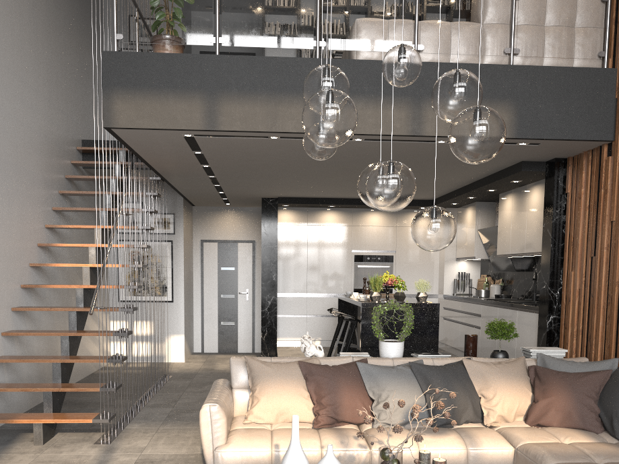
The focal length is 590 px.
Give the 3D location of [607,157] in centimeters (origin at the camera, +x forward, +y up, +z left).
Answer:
(534, 64, -261)

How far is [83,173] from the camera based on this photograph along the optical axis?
831 cm

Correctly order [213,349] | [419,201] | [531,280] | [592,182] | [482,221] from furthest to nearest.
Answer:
[213,349] > [419,201] > [482,221] > [531,280] > [592,182]

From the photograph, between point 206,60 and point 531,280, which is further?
point 531,280

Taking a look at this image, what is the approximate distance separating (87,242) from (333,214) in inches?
151

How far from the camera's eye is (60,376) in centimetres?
527

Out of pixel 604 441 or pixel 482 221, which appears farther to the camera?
pixel 482 221

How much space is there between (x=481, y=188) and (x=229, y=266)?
16.3 ft

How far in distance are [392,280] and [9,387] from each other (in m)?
4.10

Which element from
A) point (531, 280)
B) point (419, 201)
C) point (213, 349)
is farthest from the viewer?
point (213, 349)

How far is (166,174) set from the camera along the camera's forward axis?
7.34m

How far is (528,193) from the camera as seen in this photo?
280 inches

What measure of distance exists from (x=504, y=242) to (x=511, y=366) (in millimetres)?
3501

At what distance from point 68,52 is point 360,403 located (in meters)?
6.13

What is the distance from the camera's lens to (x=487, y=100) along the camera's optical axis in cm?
524

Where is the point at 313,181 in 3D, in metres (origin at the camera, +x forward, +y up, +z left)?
(7.76, 0.63, -0.05)

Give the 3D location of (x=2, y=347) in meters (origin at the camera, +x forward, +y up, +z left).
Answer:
(5.50, -1.09, 2.93)

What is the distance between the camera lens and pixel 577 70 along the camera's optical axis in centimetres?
531

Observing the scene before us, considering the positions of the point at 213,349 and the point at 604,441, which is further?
the point at 213,349

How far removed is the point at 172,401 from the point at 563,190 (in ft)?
15.6

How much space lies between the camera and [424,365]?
4.38m

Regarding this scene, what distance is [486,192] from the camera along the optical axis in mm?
7911

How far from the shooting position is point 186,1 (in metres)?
5.19
